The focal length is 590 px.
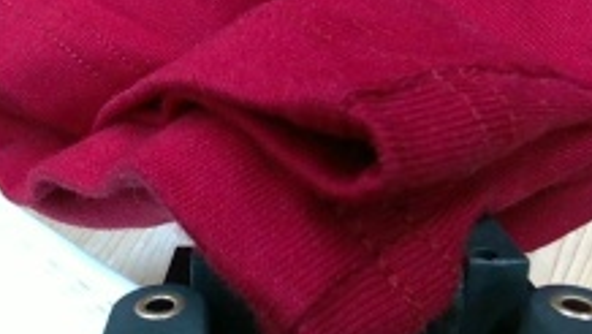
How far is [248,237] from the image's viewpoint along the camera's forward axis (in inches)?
2.80

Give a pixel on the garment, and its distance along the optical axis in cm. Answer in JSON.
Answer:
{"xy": [348, 224], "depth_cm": 7.4}

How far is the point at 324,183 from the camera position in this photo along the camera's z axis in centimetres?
7.1

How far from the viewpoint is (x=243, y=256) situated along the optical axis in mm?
70

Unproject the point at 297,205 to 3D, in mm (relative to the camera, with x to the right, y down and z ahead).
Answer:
(0, 5, 73)

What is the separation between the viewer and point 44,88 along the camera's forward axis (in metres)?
0.10

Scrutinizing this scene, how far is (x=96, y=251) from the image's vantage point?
278 mm

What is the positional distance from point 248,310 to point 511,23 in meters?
0.06

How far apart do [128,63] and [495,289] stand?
7.0 centimetres

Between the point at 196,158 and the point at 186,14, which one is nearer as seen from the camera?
the point at 196,158

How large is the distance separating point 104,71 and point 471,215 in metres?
0.07

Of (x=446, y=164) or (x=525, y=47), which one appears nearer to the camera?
(x=446, y=164)

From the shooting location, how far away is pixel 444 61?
0.260 ft

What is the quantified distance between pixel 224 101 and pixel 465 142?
0.03 m

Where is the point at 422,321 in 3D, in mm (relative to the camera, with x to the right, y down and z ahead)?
(16, 20, 75)

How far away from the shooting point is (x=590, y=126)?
0.09 metres

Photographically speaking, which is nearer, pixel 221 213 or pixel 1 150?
pixel 221 213

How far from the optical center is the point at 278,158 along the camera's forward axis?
2.88 inches
